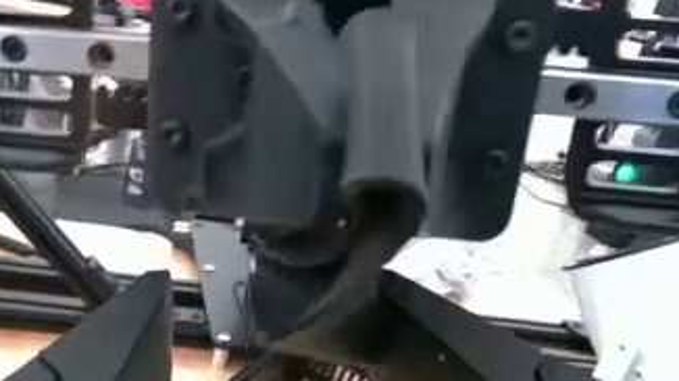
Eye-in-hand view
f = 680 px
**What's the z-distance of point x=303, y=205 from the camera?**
8.0 cm

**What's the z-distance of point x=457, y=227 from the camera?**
14.3 cm

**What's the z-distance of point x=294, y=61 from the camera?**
8.8 cm

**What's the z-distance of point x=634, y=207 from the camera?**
16.5 cm

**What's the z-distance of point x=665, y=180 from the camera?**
16.8 cm

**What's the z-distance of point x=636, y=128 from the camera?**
16.6 cm

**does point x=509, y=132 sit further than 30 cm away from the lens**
no

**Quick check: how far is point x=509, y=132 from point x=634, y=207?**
4.6 cm

